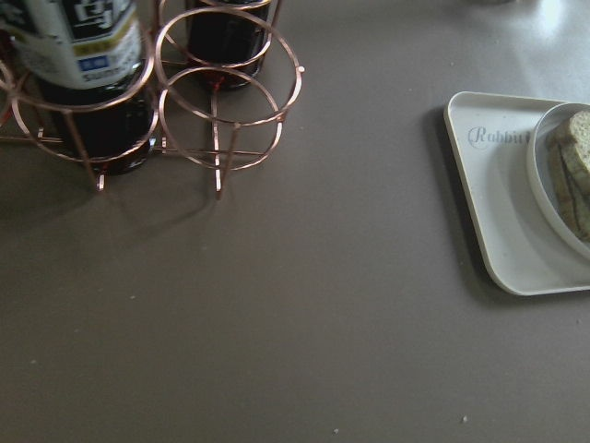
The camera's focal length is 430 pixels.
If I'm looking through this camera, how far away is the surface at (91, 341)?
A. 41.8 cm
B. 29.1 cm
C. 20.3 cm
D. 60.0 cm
B
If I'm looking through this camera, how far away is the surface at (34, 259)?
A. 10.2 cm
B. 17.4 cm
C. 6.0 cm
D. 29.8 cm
D
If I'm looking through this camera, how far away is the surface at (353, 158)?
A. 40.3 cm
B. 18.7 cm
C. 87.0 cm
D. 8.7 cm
A
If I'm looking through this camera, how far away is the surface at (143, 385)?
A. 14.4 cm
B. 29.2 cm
B
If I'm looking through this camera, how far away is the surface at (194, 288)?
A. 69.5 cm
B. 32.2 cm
B
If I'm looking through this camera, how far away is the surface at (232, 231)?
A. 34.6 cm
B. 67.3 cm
A
